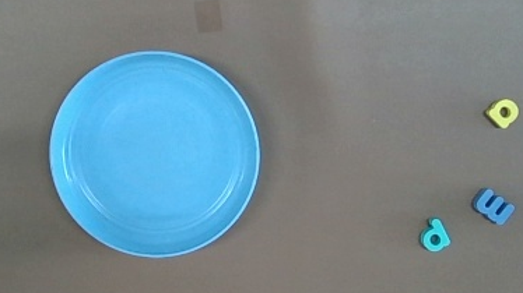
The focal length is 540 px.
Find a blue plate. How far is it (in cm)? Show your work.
Position in the image: (154, 137)
Opposite edges: (51, 154), (259, 154)
Span in the image = 259 - 51 = 208 px
Real span: about 19.7 cm
Depth = focal length * real span / span in the image = 540 * 19.7 / 208 = 51.1 cm
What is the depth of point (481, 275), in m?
0.552
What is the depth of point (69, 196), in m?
0.521
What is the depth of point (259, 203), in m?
0.543
